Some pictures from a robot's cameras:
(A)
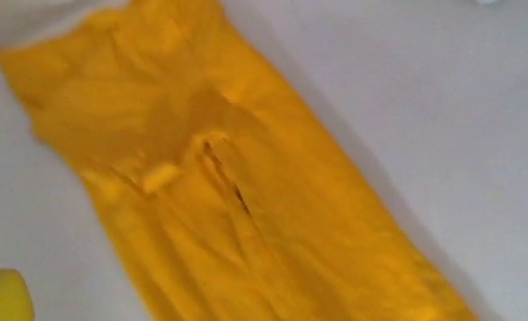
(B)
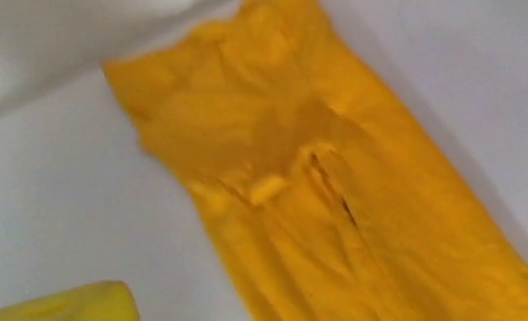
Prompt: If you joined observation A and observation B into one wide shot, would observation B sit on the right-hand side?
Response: no

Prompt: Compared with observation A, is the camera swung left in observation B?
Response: yes

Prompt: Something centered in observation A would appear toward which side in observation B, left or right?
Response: right

